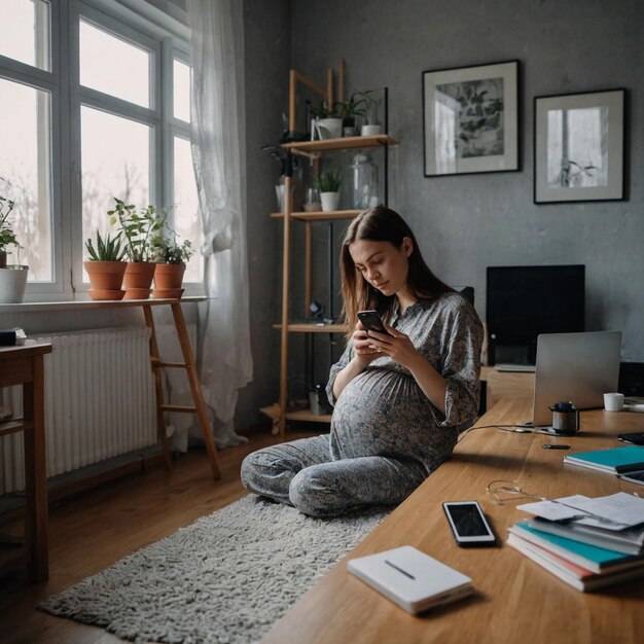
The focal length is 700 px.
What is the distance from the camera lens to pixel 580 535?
3.43 ft

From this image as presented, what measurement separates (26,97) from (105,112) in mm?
483

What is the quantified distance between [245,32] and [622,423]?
316 cm

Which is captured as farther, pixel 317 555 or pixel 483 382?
pixel 483 382

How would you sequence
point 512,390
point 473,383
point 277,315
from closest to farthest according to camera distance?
point 473,383
point 512,390
point 277,315

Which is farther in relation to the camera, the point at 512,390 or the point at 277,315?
the point at 277,315

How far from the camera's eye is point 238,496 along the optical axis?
2891 mm

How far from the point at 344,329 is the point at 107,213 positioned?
1586 millimetres

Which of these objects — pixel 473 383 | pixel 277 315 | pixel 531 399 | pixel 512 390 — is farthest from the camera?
pixel 277 315

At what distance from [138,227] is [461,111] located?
2.12m

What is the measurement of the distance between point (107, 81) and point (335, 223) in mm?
1741

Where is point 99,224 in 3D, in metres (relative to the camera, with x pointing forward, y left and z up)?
(3.19, 1.02, 0.44)

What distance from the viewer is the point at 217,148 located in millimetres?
3592

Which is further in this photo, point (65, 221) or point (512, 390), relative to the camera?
point (512, 390)

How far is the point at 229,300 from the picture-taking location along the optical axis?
3.71m

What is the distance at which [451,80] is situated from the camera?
419cm

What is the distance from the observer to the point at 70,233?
2969 millimetres

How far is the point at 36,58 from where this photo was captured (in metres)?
2.83

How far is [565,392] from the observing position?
2.10m

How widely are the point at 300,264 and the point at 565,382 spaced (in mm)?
2754

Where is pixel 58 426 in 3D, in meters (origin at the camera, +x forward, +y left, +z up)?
(2.73, 1.03, -0.41)

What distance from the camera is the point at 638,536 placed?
102cm

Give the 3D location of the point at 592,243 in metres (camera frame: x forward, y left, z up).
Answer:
(3.95, -1.52, 0.44)
